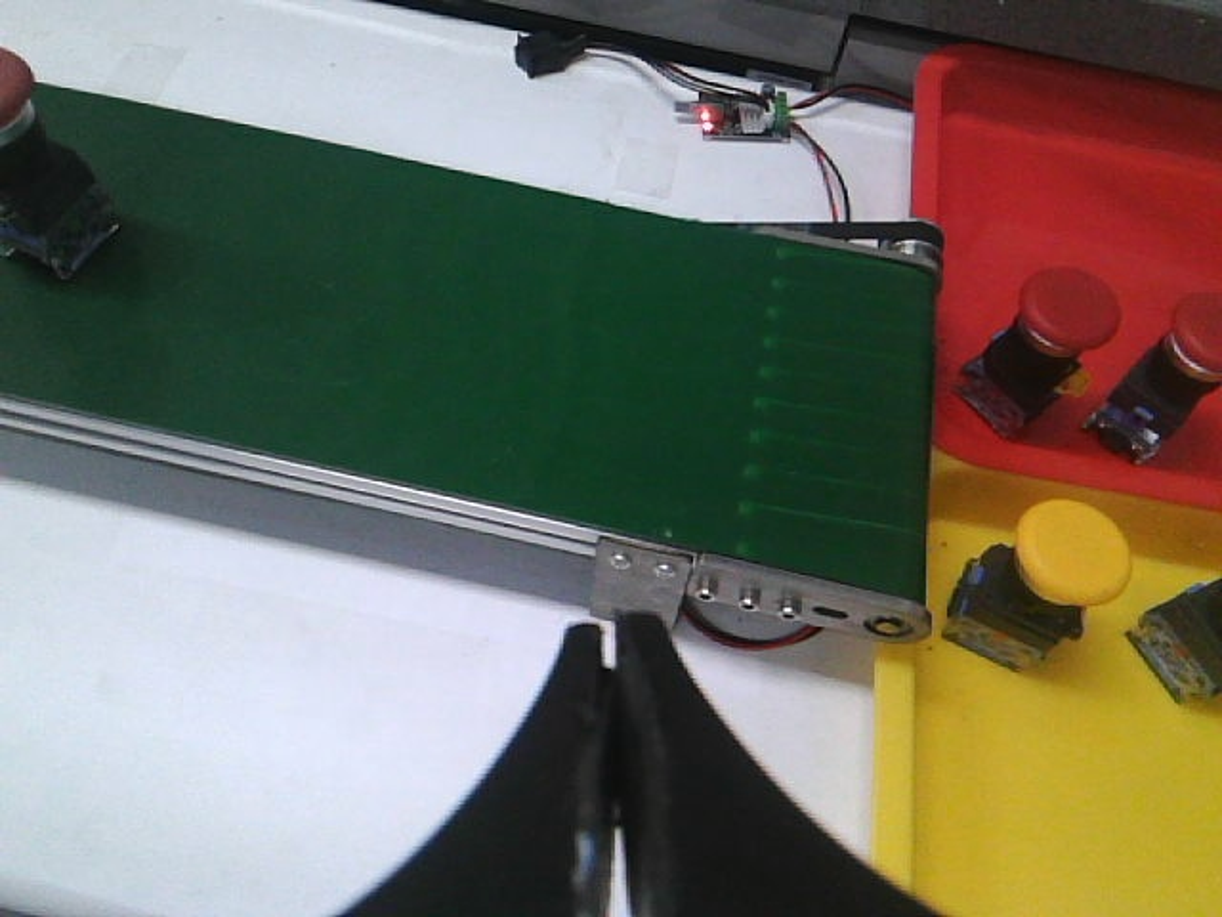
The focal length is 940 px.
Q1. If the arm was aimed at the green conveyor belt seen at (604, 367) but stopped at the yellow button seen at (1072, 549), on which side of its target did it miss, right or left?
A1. right

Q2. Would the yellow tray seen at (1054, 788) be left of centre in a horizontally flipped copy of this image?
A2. yes

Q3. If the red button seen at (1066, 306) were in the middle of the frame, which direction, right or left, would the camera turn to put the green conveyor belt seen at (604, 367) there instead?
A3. left

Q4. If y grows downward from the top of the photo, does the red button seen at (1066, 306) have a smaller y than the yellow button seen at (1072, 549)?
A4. yes

